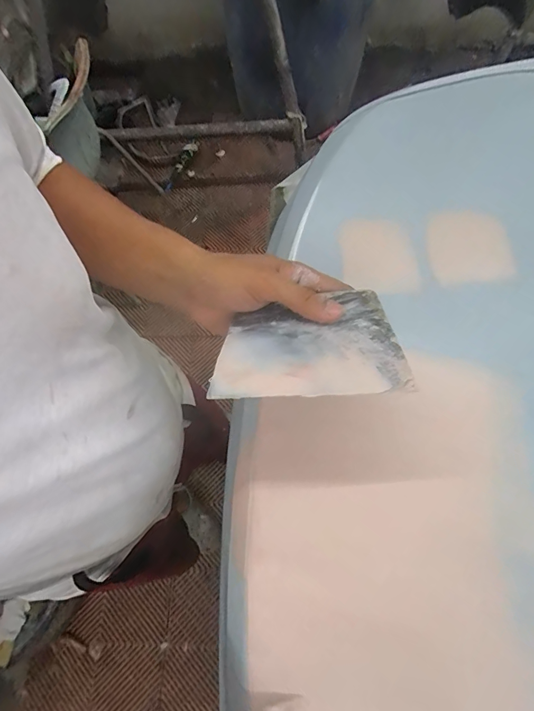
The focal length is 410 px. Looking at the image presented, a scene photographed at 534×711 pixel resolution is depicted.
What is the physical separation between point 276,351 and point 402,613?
234 mm

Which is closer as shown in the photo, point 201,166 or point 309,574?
point 309,574

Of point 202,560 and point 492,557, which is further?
point 202,560

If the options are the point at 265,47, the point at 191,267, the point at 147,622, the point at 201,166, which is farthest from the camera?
the point at 201,166

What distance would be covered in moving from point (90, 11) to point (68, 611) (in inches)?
89.71

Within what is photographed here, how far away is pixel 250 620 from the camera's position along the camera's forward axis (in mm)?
324

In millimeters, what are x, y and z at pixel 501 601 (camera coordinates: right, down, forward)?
(183, 192, 316)

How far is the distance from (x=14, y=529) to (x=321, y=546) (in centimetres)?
23.0

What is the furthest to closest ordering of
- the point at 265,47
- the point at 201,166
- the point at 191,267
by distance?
the point at 201,166 > the point at 265,47 > the point at 191,267

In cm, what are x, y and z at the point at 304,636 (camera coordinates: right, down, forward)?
(3.0, 22.4, 32.3)

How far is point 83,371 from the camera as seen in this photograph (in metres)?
0.313

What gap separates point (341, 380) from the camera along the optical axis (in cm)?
28.6

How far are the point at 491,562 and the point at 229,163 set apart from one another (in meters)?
1.866

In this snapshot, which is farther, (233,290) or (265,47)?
(265,47)

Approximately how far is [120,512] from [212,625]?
3.573 feet

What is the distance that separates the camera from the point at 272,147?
1807 mm

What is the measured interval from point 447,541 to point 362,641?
0.104 m

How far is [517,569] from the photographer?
1.043ft

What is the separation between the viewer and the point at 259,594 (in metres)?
0.330

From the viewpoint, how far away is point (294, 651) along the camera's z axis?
1.048 ft

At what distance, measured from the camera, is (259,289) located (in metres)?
0.310

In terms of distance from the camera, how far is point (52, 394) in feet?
0.922

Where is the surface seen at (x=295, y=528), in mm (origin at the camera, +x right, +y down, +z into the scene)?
(25, 149, 349)
